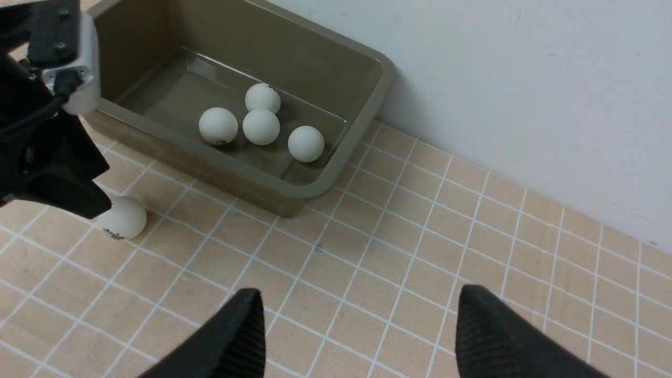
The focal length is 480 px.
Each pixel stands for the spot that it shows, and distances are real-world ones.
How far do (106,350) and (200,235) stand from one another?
12.8 cm

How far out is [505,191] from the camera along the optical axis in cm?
57.3

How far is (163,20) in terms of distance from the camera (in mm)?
579

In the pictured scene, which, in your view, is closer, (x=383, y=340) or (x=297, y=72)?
(x=383, y=340)

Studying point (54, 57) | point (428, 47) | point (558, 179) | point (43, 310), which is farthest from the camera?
point (558, 179)

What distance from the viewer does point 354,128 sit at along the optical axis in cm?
46.1

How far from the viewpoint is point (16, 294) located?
1.316ft

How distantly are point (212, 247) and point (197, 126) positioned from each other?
160 millimetres

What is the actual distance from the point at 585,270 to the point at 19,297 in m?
0.550

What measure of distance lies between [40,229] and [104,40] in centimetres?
20.8

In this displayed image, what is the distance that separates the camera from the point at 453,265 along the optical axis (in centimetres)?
49.7

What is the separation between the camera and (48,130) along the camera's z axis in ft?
1.055

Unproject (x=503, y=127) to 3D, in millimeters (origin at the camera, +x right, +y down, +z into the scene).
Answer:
(179, -80, 543)

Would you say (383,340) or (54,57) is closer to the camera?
(54,57)

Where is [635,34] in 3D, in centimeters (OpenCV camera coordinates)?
(25.3, -14.3, 41.8)

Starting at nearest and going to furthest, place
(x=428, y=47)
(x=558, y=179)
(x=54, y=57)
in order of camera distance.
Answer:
(x=54, y=57) → (x=428, y=47) → (x=558, y=179)

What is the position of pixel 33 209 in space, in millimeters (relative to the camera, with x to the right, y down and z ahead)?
(-294, 12, 450)

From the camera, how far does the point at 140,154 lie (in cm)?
50.8

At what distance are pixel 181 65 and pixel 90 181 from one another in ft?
0.950

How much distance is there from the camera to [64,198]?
1.120 feet

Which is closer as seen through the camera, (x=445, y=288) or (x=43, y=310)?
(x=43, y=310)

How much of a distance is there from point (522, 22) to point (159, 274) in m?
0.411

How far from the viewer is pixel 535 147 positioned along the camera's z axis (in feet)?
1.781
